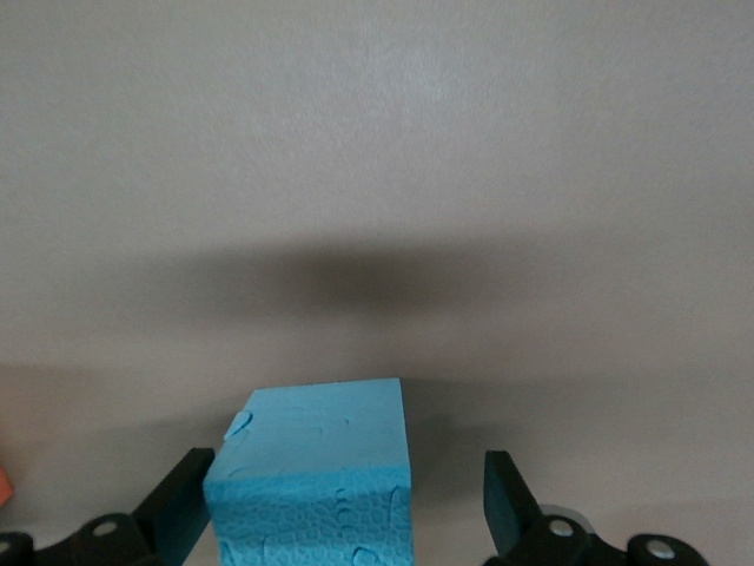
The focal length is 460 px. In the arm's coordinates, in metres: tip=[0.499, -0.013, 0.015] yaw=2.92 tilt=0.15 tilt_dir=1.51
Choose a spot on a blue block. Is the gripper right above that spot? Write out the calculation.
Blue block: at (308, 482)
Where the gripper would land: (352, 460)
Error right in the picture ~ -0.010 m
Error up in the picture ~ 0.018 m (measured in the arm's xy plane; from this camera angle, the point appears below the landing spot)
Picture right, in the arm's axes = (cos(yaw), sin(yaw)) = (cos(2.92), sin(2.92)) = (-0.976, 0.220)
Picture up, in the arm's axes = (-sin(yaw), cos(yaw)) = (-0.220, -0.976)
Move = error right * picture right + error up * picture up = -0.010 * (-0.976, 0.220) + 0.018 * (-0.220, -0.976) = (0.006, -0.020) m
Target = tip + move = (0.499, -0.013) + (0.006, -0.020) = (0.505, -0.033) m
Length of the move = sqrt(0.006**2 + (-0.020)**2) = 0.021 m
Lined up (within 0.02 m)? 0.021 >= 0.02, so no
